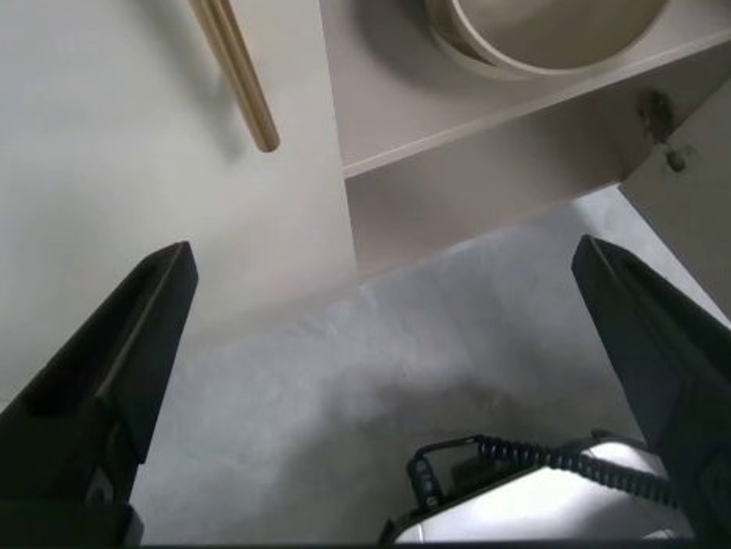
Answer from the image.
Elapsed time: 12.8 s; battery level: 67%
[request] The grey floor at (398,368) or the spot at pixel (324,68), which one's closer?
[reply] the spot at pixel (324,68)
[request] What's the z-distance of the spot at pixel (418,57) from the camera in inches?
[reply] 17.2 inches
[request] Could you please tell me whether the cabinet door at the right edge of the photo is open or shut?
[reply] The door at the right edge is open.
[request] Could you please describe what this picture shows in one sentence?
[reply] A gripper's two dark fingers reach towards a pale cabinet with a bar handle and round dishware on a shelf, above a grey floor where a white device with a coiled cord is visible.
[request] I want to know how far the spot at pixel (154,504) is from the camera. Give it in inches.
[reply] 28.0 inches
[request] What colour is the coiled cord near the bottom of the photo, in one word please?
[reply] Black
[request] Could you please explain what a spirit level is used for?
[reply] A spirit level is used to check whether a surface is perfectly horizontal or vertical.
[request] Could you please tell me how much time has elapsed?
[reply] 12.8 seconds
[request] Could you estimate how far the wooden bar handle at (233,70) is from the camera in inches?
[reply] 7.4 inches
